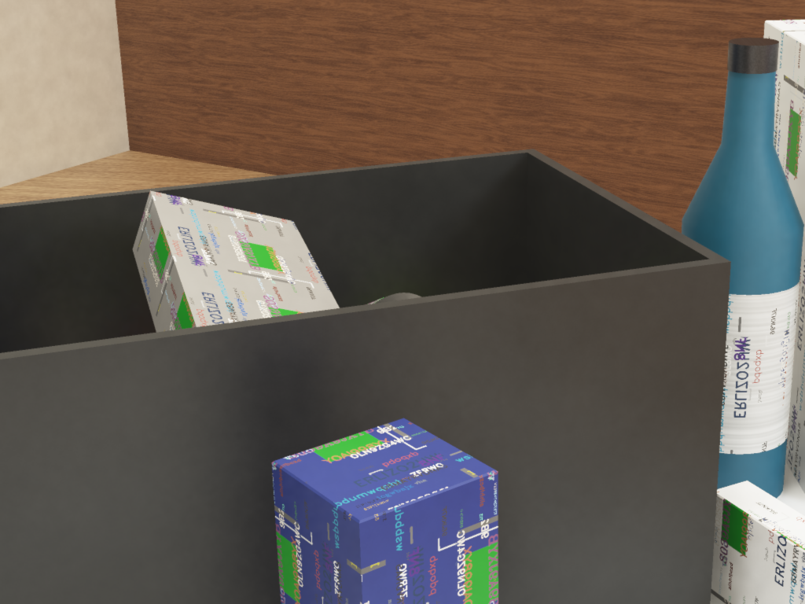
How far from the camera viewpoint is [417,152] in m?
4.31

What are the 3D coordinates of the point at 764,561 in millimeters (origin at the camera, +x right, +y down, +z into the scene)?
(200, 143, 752)

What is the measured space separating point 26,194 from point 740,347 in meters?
3.98

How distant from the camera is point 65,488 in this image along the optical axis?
62.4 cm

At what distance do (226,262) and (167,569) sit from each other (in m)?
0.18

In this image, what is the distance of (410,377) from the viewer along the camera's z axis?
659 mm

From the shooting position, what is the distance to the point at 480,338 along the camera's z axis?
2.178 feet

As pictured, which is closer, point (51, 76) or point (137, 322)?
point (137, 322)

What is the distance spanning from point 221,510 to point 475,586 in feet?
0.48

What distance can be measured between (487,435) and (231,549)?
138 mm

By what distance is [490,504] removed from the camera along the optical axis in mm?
559

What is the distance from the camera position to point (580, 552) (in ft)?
2.38

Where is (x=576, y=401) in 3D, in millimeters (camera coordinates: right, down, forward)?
(89, 51, 692)

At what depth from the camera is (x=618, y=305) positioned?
2.236ft

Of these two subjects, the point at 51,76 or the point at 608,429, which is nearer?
the point at 608,429

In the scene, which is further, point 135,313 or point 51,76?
point 51,76

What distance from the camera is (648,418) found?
0.71m
